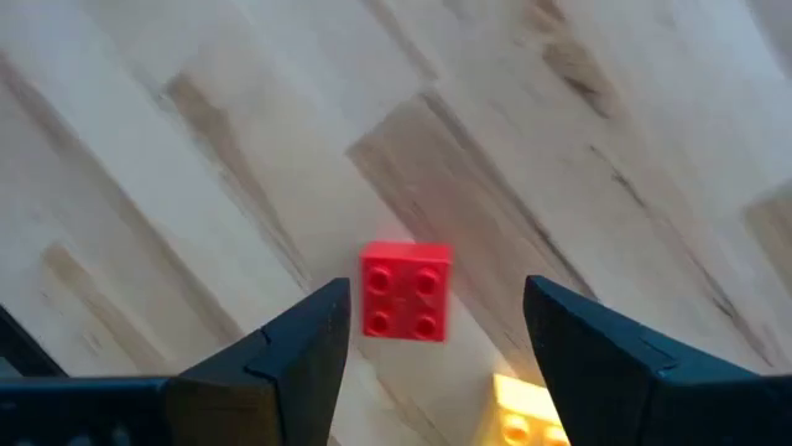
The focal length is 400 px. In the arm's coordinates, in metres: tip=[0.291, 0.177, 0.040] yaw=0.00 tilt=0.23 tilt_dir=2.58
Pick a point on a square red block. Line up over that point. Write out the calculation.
Square red block: pixel (406, 290)
Going straight down, the gripper lands at: (454, 242)
Gap right in the image ≈ -0.015 m
Gap up in the image ≈ -0.014 m
Image right, in the arm's axes = (cos(yaw), sin(yaw)) = (cos(0.00), sin(0.00)) = (1.000, 0.000)
Image up, in the arm's axes = (-sin(yaw), cos(yaw)) = (0.000, 1.000)
Move = gap right × image right + gap up × image up = -0.015 × (1.000, 0.000) + (-0.014) × (0.000, 1.000) = (-0.015, -0.014) m
Target = tip + move = (0.291, 0.177) + (-0.015, -0.014) = (0.276, 0.163) m
Length of the move = √((-0.015)² + (-0.014)²) = 0.021 m
Already lined up (within 0.02 m)? 0.021 ≥ 0.02, so no
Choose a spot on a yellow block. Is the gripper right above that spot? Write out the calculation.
Yellow block: pixel (529, 410)
Going straight down, the gripper lands at: (454, 242)
Gap right in the image ≈ 0.032 m
Gap up in the image ≈ -0.061 m
Image right, in the arm's axes = (cos(yaw), sin(yaw)) = (cos(0.00), sin(0.00)) = (1.000, 0.000)
Image up, in the arm's axes = (-sin(yaw), cos(yaw)) = (0.000, 1.000)
Move = gap right × image right + gap up × image up = 0.032 × (1.000, 0.000) + (-0.061) × (0.000, 1.000) = (0.032, -0.061) m
Target = tip + move = (0.291, 0.177) + (0.032, -0.061) = (0.323, 0.116) m
Length of the move = √(0.032² + (-0.061)²) = 0.069 m
Lined up (within 0.02 m)? 0.069 ≥ 0.02, so no
